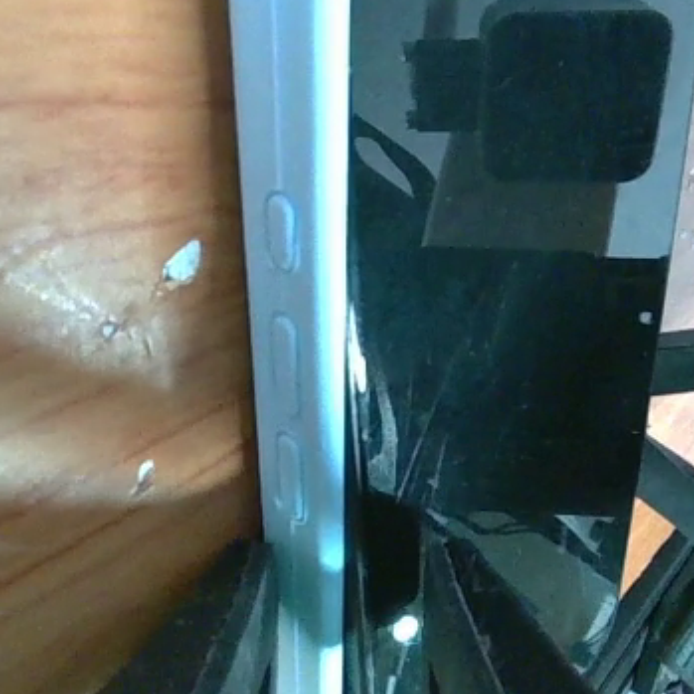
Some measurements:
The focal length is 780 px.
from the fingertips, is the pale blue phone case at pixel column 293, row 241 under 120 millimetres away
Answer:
Yes
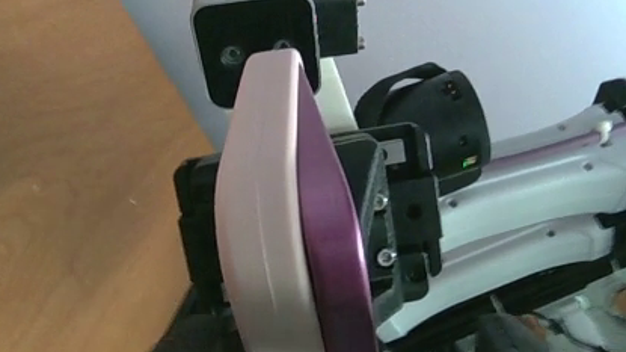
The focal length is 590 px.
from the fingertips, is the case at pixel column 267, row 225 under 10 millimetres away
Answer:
No
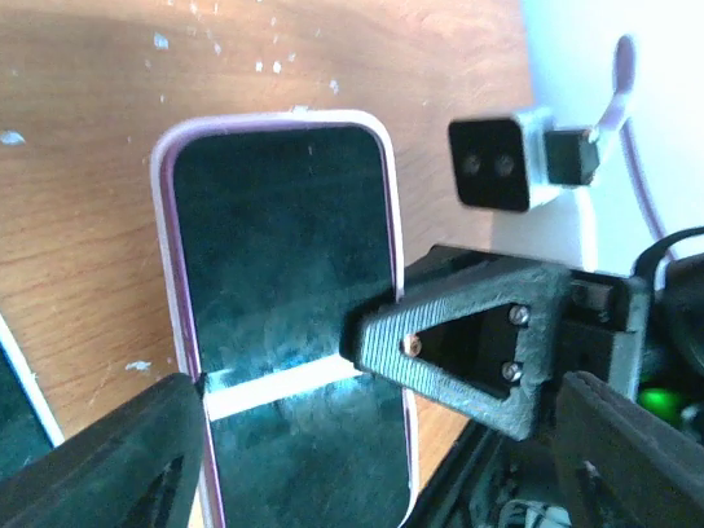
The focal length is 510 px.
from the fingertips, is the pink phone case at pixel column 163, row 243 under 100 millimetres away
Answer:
Yes
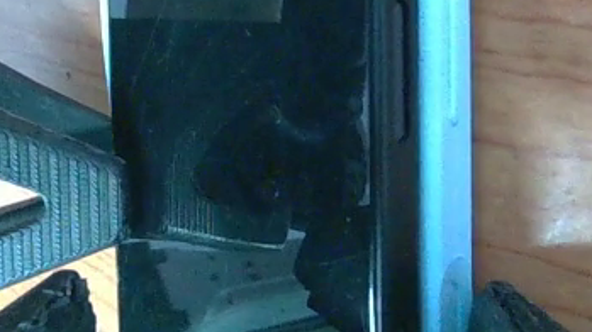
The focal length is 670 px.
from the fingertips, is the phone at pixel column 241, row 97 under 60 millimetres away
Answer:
Yes
